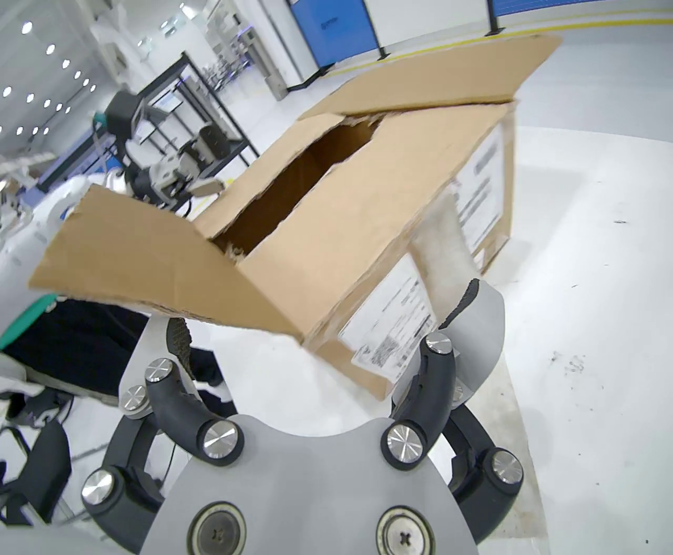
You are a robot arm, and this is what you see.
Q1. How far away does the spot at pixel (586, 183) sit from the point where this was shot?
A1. 27.3 centimeters

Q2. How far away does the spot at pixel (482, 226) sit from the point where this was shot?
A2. 23.4 centimeters

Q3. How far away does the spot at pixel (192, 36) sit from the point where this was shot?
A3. 396.6 centimeters

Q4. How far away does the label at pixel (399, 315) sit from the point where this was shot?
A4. 20.7 centimeters

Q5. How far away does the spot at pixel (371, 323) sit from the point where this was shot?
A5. 19.0 centimeters

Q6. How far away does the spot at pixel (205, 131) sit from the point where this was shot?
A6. 37.9 centimeters

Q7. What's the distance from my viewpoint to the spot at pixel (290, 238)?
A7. 22.4 centimeters

